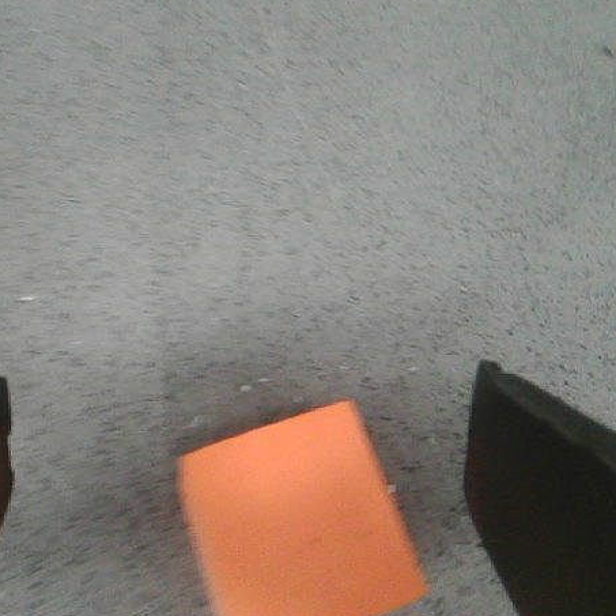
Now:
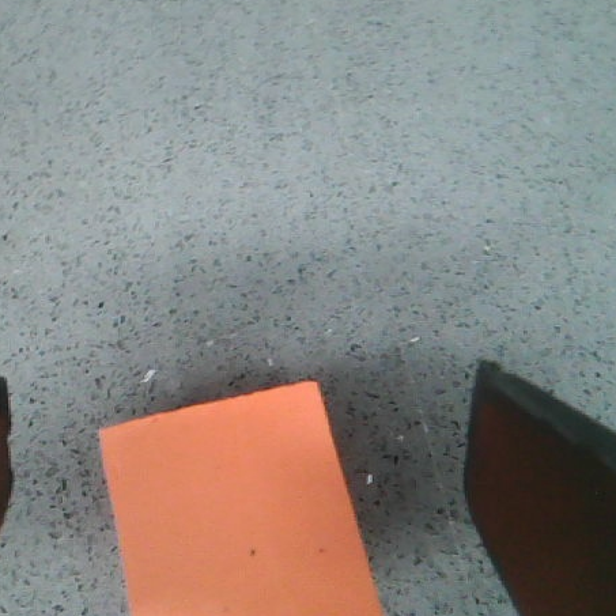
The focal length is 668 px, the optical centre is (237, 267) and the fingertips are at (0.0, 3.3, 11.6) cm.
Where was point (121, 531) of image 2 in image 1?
[202, 535]
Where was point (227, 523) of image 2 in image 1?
[292, 518]
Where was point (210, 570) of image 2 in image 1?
[283, 557]
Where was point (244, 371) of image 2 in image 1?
[277, 409]
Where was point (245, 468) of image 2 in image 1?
[302, 472]
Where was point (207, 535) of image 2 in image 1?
[277, 529]
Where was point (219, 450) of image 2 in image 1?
[280, 461]
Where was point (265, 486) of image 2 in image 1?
[320, 485]
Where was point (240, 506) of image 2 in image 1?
[301, 504]
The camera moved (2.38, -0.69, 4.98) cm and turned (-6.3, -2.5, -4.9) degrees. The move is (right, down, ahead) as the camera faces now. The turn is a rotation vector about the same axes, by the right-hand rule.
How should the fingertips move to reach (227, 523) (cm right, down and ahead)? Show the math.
Match in image 1: (292, 518)
Lens distortion: small
Corrected for the turn = (292, 518) rotated by (6.3, 2.5, 4.9) degrees = (301, 443)
Parallax in y = 443 - 523 = -80 px
Pixels from centre = 443 - 267 = 176 px
Depth = (focal length * move down - pixels from centre * move ahead) / parallax = (668 * (-0.69) - 176 * 4.98) / (-80) = (-460.92 - 876.48) / (-80) = -1337.4 / (-80) = 16.7 cm
Right of the camera = (x - centre x) * depth / focal length = (227 - 237) * 16.7 / 668 = -0.2 cm
Down from the camera = (y - centre y) * depth / focal length = (523 - 267) * 16.7 / 668 = 6.4 cm
Offset = (right, down, depth) - fingertips = (-0.2, 6.4, 16.7) - (0.0, 3.3, 11.6) = (-0.2, 3.1, 5.1) cm
Between the fingers? no
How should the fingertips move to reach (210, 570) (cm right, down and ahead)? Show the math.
Match in image 1: (283, 557)
Lens distortion: small
Corrected for the turn = (283, 557) rotated by (6.3, 2.5, 4.9) degrees = (289, 478)
Parallax in y = 478 - 570 = -92 px
Pixels from centre = 478 - 267 = 211 px
Depth = (focal length * move down - pixels from centre * move ahead) / parallax = (668 * (-0.69) - 211 * 4.98) / (-92) = (-460.92 - 1050.78) / (-92) = -1511.7 / (-92) = 16.4 cm
Right of the camera = (x - centre x) * depth / focal length = (210 - 237) * 16.4 / 668 = -0.7 cm
Down from the camera = (y - centre y) * depth / focal length = (570 - 267) * 16.4 / 668 = 7.4 cm
Offset = (right, down, depth) - fingertips = (-0.7, 7.4, 16.4) - (0.0, 3.3, 11.6) = (-0.7, 4.1, 4.8) cm
Between the fingers? no
